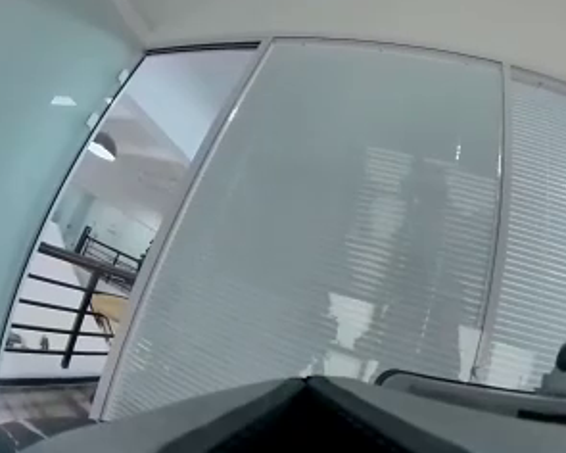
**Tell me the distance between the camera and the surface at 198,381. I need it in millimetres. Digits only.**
849

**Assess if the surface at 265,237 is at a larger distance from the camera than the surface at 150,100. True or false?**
false

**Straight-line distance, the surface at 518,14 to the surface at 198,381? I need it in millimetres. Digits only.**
2177

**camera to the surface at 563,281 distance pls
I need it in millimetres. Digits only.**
654

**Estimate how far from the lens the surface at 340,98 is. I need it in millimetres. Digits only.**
1105

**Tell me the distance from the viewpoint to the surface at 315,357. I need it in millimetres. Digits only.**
789

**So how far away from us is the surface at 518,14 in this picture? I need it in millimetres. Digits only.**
1026

